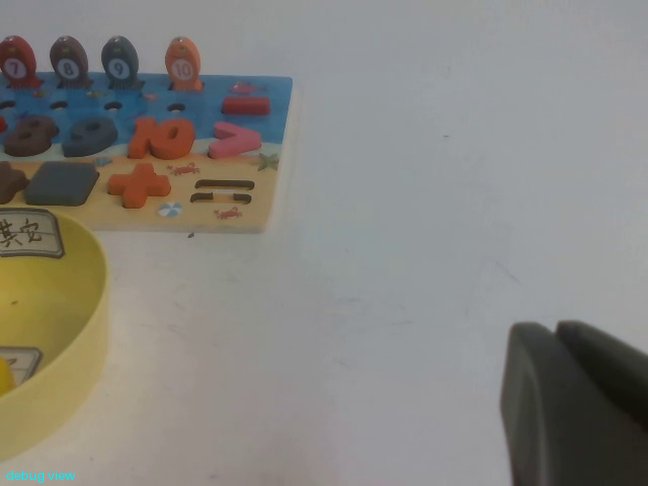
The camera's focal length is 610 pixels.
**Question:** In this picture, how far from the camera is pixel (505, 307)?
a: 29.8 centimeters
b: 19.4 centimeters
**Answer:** a

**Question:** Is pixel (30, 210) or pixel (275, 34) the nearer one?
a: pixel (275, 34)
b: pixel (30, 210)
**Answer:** b

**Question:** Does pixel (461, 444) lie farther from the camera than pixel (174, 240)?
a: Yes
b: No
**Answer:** b

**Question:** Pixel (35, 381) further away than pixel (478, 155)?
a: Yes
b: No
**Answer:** b

